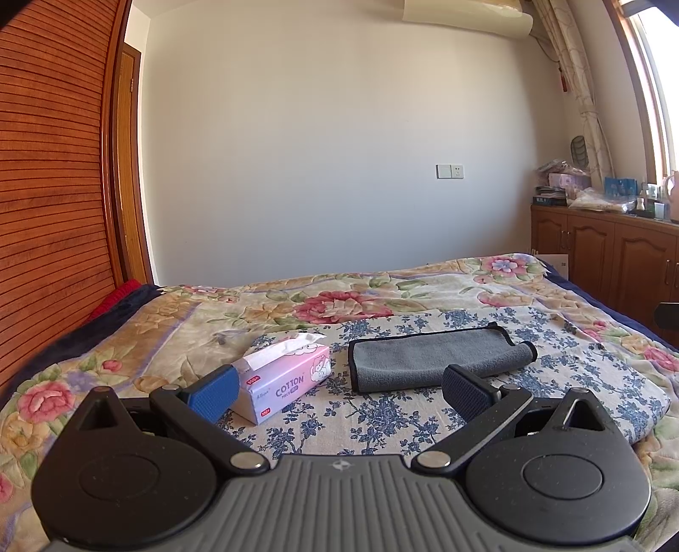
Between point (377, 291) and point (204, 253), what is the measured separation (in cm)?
130.5

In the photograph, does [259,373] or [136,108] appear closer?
[259,373]

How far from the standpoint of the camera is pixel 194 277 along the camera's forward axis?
1.866m

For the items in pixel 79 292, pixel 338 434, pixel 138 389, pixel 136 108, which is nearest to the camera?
pixel 338 434

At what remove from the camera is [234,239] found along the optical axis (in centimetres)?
180.5

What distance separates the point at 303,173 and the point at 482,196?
1.092 metres

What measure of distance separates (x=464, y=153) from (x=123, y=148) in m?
2.088

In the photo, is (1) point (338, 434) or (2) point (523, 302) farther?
(2) point (523, 302)

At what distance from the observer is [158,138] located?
62.64 inches

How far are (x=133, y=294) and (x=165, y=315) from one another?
20.4cm

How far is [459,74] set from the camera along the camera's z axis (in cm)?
153.2

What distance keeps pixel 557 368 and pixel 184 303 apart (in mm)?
950

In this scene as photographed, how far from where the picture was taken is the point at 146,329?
674 millimetres

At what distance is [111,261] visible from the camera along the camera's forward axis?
80.8 cm

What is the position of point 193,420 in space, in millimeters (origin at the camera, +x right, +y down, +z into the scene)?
(-40, 33, 73)

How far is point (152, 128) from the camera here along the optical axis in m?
1.569

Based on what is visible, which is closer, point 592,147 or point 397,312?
point 397,312

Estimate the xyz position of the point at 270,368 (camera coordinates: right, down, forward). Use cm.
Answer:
(-9.3, 9.7, 39.7)

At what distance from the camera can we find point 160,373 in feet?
1.759

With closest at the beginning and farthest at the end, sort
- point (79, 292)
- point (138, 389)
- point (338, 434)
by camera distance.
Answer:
point (338, 434), point (138, 389), point (79, 292)

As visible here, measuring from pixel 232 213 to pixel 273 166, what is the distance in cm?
36.6

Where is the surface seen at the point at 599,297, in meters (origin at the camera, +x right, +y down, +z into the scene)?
(1.292, 0.013, 1.198)

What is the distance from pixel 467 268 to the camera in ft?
3.485
